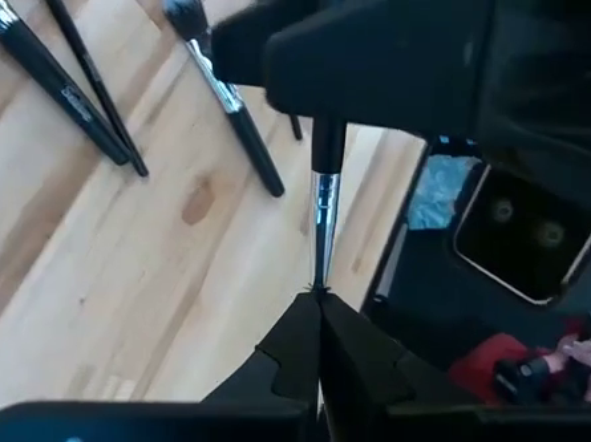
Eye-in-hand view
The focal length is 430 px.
**Question:** Suppose the robot picks up the slim makeup brush at pixel x=194, y=31, then the thin black brush at pixel x=100, y=86. Which way does its hand move between the picks, left or right? Format: JSON
**Answer:** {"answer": "left"}

**Question:** Suppose the slim makeup brush at pixel x=194, y=31 is dragged straight away from the thin black brush at pixel x=100, y=86. Which way does it move in the camera's view, right or left? Format: JSON
**Answer:** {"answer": "right"}

